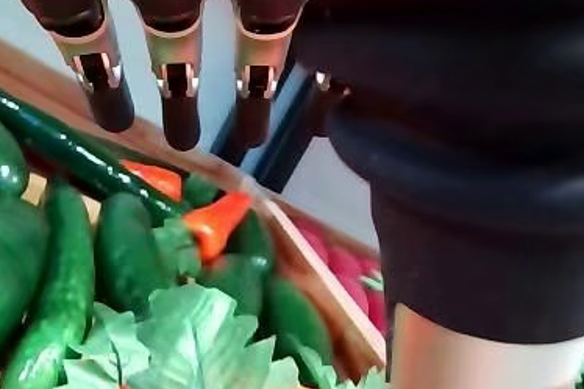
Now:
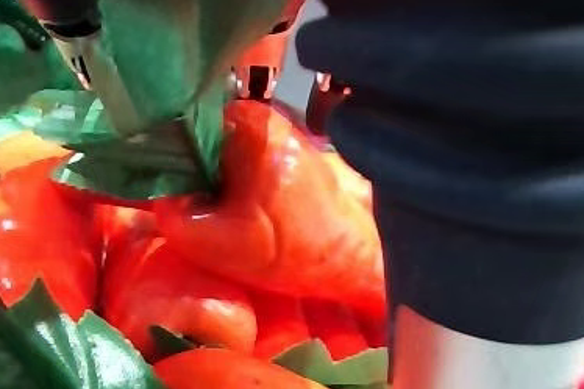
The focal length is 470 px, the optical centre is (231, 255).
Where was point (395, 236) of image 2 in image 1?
on the gripper
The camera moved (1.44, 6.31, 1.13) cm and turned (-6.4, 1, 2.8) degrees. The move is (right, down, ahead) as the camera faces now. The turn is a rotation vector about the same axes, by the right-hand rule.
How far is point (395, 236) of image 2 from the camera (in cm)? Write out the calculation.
Match in image 1: it moves with the camera, so can't triangulate
Depth ≈ 6.5 cm
